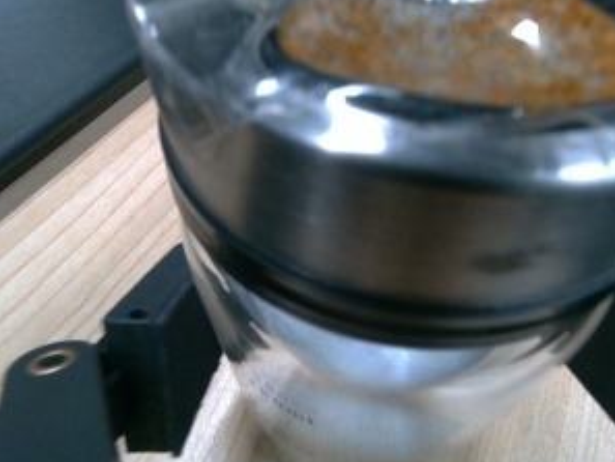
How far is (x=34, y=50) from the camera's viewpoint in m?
0.203

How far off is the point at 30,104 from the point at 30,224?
0.060m

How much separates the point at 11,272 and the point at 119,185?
41mm

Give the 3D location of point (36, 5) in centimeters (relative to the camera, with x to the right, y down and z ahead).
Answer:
(-13.2, -11.0, 22.8)

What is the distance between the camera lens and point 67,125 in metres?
0.177

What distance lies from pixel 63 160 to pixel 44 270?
0.049 metres

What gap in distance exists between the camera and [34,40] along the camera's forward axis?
208 millimetres

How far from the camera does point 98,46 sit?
0.205m

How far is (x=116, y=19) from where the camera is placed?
221 millimetres

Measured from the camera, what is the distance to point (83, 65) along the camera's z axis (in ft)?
0.643

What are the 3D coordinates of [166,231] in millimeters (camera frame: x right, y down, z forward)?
(-45, 0, 147)

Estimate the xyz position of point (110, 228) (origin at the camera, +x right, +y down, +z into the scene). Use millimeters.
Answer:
(-62, -1, 145)

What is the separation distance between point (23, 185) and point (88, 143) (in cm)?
2.6

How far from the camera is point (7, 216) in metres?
0.150

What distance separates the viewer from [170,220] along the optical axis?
0.150m

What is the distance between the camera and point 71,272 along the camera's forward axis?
13.6cm
